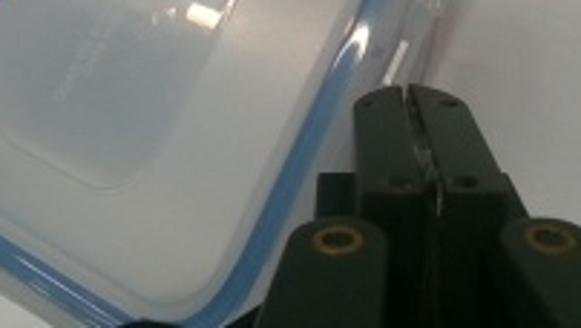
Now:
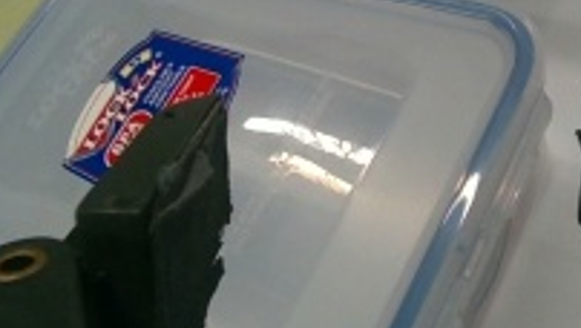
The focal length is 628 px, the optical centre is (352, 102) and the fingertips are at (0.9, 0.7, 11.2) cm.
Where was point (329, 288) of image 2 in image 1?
[206, 120]
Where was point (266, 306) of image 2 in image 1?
[129, 141]
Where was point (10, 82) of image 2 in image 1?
out of view
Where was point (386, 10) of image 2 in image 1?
out of view
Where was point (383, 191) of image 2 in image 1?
[266, 11]
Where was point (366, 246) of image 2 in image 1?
[246, 81]
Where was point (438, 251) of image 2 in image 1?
[334, 88]
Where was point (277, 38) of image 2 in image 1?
out of view
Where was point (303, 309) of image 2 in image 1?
[176, 143]
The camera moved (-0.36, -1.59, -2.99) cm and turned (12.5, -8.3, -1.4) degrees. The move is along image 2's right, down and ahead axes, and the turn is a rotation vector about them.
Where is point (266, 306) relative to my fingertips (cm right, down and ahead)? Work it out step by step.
Same point in image 1: (129, 141)
Lens distortion: small
With the camera's turn undone = (129, 141) rotated by (-12.5, 8.3, 1.4) degrees = (219, 274)
Shift in x = 219 - 266 = -47 px
Pixels from centre = 219 - 352 = -133 px
Depth = (focal length × move right - pixels from centre × move ahead) / shift = (628 × (-0.36) - (-133) × (-2.99)) / (-47) = (-226.08 - 397.67) / (-47) = -623.75 / (-47) = 13.3 cm
Right of the camera = (x - centre x) × depth / focal length = (266 - 352) × 13.3 / 628 = -1.8 cm
Down from the camera = (y - centre y) × depth / focal length = (306 - 102) × 13.3 / 628 = 4.3 cm
From the fingertips = (right, down, depth) - fingertips = (-1.8, 4.3, 13.3) - (0.9, 0.7, 11.2) = (-2.7, 3.6, 2.1) cm
Would the fingertips close on that exact spot? no
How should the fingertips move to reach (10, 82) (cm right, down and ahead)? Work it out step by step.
Same point in image 1: out of view, so can't triangulate
Depth by eye ≈ 22.3 cm
Right of the camera ≈ -12.3 cm
Down from the camera ≈ -0.7 cm
From the fingertips = (right, down, depth) - fingertips = (-12.3, -0.7, 22.3) - (0.9, 0.7, 11.2) = (-13.2, -1.4, 11.1) cm
Would the fingertips close on that exact spot? no
